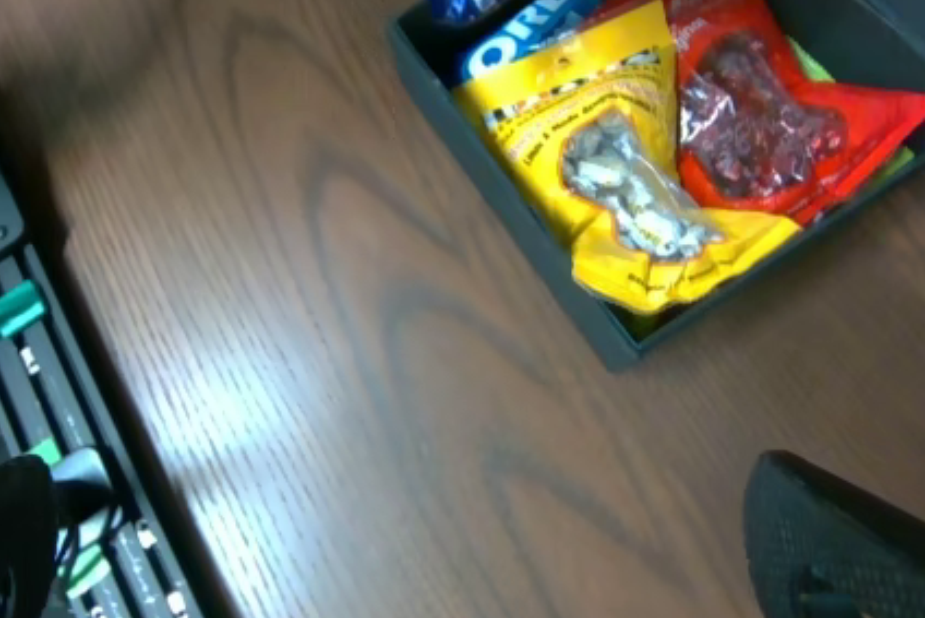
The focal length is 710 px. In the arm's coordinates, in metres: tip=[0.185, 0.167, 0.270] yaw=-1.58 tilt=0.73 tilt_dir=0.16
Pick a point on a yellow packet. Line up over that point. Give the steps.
Yellow packet: pixel (574, 110)
Where the gripper would land: (473, 472)
Offset right in the picture: about 0.054 m
Offset up in the picture: about 0.157 m
Picture right, in the arm's axes = (cos(yaw), sin(yaw)) = (cos(-1.58), sin(-1.58)) = (-0.009, -1.000)
Picture up, in the arm's axes = (-sin(yaw), cos(yaw)) = (1.000, -0.009)
Move = offset right * picture right + offset up * picture up = 0.054 * (-0.009, -1.000) + 0.157 * (1.000, -0.009) = (0.157, -0.055) m
Goal = tip + move = (0.185, 0.167) + (0.157, -0.055) = (0.342, 0.112) m
Length of the move = sqrt(0.157^2 + (-0.055)^2) = 0.166 m
Lined up to begin with (within 0.02 m)? 0.166 >= 0.02, so no
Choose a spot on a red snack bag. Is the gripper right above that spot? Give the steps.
Red snack bag: pixel (786, 140)
Where the gripper would land: (473, 472)
Offset right in the picture: about 0.149 m
Offset up in the picture: about 0.145 m
Picture right, in the arm's axes = (cos(yaw), sin(yaw)) = (cos(-1.58), sin(-1.58)) = (-0.009, -1.000)
Picture up, in the arm's axes = (-sin(yaw), cos(yaw)) = (1.000, -0.009)
Move = offset right * picture right + offset up * picture up = 0.149 * (-0.009, -1.000) + 0.145 * (1.000, -0.009) = (0.144, -0.150) m
Goal = tip + move = (0.185, 0.167) + (0.144, -0.150) = (0.329, 0.017) m
Length of the move = sqrt(0.144^2 + (-0.150)^2) = 0.208 m
Lined up (within 0.02 m)? 0.208 >= 0.02, so no
